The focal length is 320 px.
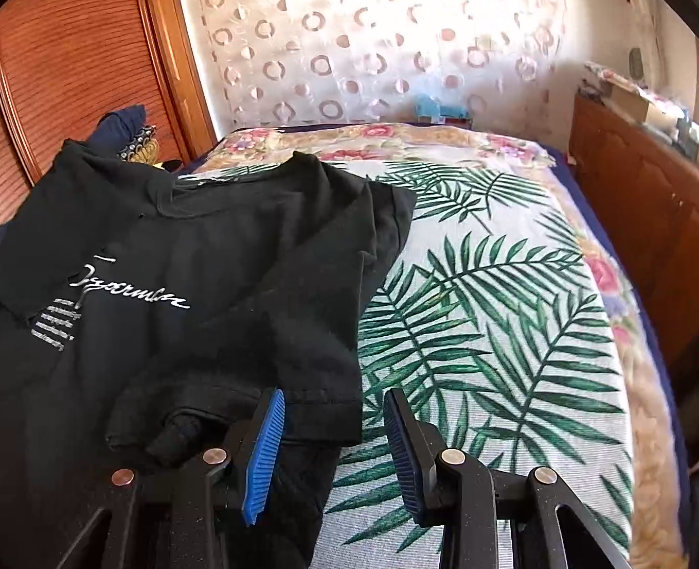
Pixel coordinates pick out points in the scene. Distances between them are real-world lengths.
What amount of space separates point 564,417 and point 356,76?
6.525 feet

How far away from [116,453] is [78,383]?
62 mm

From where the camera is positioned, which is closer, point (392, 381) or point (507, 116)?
point (392, 381)

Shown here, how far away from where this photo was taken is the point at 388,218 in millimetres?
212

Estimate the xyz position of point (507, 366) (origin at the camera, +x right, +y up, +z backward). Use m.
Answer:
(0.079, -0.038, -0.140)

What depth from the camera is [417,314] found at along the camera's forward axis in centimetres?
16.9

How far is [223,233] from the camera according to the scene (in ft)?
0.74

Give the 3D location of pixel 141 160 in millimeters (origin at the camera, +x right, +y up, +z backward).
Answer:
(-260, 168, -322)

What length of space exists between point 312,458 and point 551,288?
0.17 meters

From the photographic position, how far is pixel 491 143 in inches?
41.76

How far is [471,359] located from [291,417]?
9.0 centimetres

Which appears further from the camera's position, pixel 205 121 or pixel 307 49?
pixel 205 121

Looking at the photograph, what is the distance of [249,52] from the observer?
155.8 cm

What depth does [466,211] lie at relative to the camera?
0.785 feet

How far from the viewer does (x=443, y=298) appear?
0.17 m

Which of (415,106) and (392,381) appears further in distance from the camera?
(415,106)

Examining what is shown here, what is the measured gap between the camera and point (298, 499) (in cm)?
9.9

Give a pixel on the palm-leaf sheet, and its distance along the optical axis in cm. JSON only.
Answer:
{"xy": [490, 326], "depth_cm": 15.9}
